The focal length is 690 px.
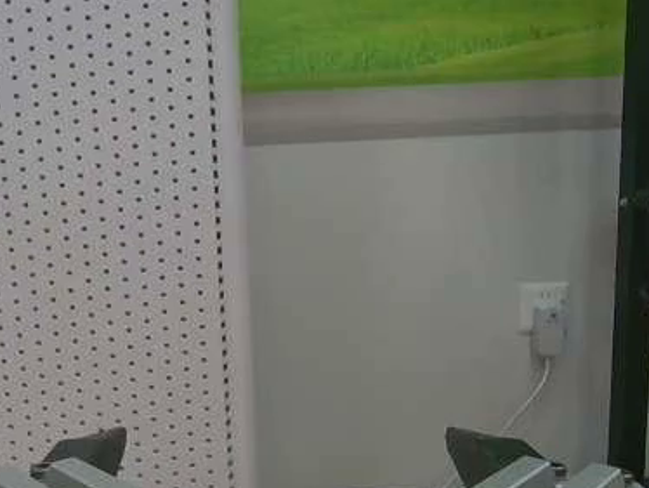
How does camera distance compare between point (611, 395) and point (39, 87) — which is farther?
point (611, 395)

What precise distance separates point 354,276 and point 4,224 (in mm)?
683

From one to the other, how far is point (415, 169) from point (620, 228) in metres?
0.327

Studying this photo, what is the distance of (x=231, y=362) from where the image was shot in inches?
25.41

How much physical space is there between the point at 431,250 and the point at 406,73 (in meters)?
0.297

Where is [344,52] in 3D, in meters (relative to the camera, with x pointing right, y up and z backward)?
(0.029, 0.309, -1.144)

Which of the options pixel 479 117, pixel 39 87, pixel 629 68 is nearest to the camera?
pixel 39 87

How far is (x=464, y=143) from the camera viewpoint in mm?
1186

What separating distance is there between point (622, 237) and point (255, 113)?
605 mm

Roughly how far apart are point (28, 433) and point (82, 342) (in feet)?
0.342

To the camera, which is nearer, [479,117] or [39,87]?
[39,87]

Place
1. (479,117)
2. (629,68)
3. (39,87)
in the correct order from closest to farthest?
(39,87) < (629,68) < (479,117)

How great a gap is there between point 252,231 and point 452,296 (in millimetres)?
365

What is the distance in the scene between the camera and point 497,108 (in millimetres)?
1187

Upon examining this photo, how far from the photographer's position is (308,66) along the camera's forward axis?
1.139 m

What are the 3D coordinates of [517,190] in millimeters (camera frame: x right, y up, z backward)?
(323, 88, -1206)

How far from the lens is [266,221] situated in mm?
1155

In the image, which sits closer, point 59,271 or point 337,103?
point 59,271

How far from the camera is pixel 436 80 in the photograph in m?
1.169

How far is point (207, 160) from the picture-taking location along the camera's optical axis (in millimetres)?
620

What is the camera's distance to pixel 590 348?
4.109ft

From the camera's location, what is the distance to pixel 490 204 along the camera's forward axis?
120.3cm

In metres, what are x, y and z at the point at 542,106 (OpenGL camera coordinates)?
(0.358, 0.226, -1.197)
